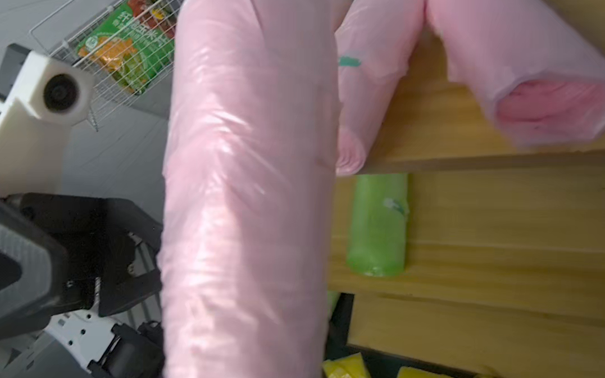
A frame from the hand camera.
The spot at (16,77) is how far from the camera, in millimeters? Seen from the camera, the spot at (16,77) lies at a depth of 173 mm.
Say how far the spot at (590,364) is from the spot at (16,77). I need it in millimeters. Between the spot at (590,364) and the spot at (16,77), the distance is 561 mm.
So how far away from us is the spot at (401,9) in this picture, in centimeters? Seen from the camera, the spot at (401,9) lies at a depth of 26.0 cm.
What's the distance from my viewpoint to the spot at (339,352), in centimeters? The distance from the camera to the spot at (339,352) is 53.3 cm.
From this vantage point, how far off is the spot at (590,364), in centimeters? The spot at (590,364) has a depth from the camera of 45.4 cm.
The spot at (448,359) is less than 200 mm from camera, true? No
